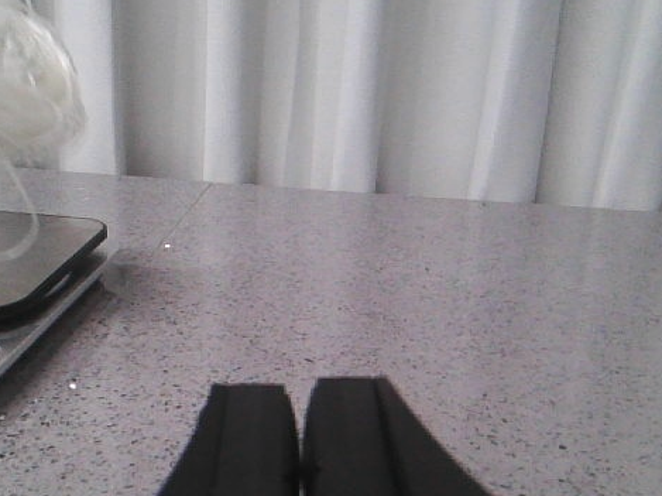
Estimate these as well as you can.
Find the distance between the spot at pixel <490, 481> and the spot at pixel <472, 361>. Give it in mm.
103 millimetres.
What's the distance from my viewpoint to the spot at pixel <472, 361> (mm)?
384 millimetres.
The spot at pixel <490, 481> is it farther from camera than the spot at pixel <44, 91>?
No.
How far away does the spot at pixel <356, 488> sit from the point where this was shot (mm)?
82 millimetres.
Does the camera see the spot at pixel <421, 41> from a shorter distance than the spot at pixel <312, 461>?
No.
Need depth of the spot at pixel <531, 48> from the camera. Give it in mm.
680 millimetres.
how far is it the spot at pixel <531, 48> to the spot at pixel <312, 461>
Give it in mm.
659 millimetres.
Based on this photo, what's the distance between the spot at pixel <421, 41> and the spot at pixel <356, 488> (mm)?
661 millimetres.
